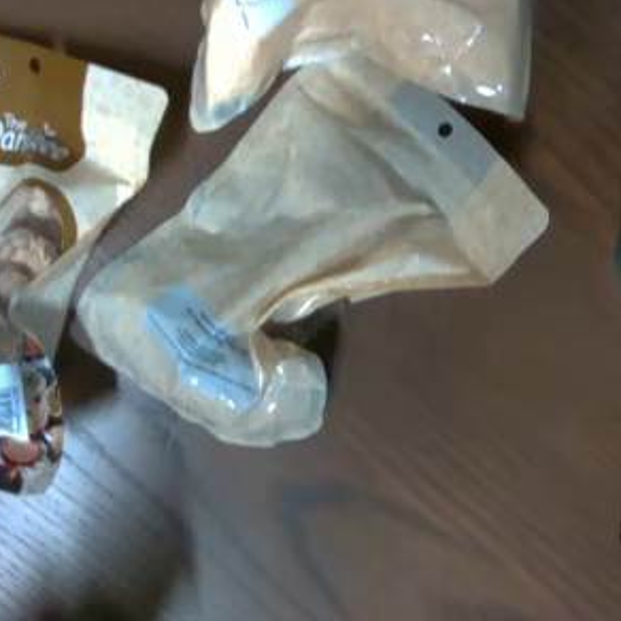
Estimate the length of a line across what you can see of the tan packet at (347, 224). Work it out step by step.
Physical size ≈ 20.4 cm
Edges: (171, 406), (456, 114)
Size in pixels = √((456 − 171)² + (406 − 114)²) = 408 px
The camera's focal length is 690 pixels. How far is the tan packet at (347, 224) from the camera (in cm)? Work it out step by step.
Depth = focal length × physical size ÷ size in pixels = 690 × 20.4 ÷ 408 = 34.5 cm
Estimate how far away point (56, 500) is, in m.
0.37
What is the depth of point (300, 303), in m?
0.33
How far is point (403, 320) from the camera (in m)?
0.38
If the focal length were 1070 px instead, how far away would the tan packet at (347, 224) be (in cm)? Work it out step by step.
Depth = focal length × physical size ÷ size in pixels = 1070 × 20.4 ÷ 408 = 53.5 cm
